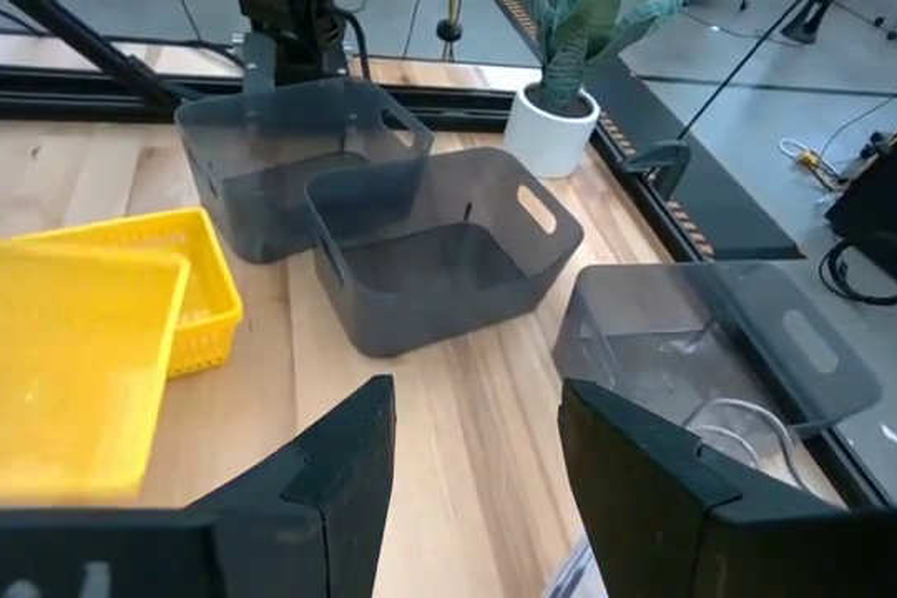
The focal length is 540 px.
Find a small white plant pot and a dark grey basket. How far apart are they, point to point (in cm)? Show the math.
Small white plant pot: pixel (545, 138), depth ≈ 58.0 cm
Dark grey basket: pixel (439, 258), depth ≈ 49.9 cm
Gap across the image ≈ 17.8 cm
Depth gap = 58.0 - 49.9 = 8.1 cm
Distance = √(gap across the image² + depth gap²) = √(17.8² + 8.1²) = 19.6 cm
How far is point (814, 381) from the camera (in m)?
0.414
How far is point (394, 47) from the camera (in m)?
2.560
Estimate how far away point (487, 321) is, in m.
0.444
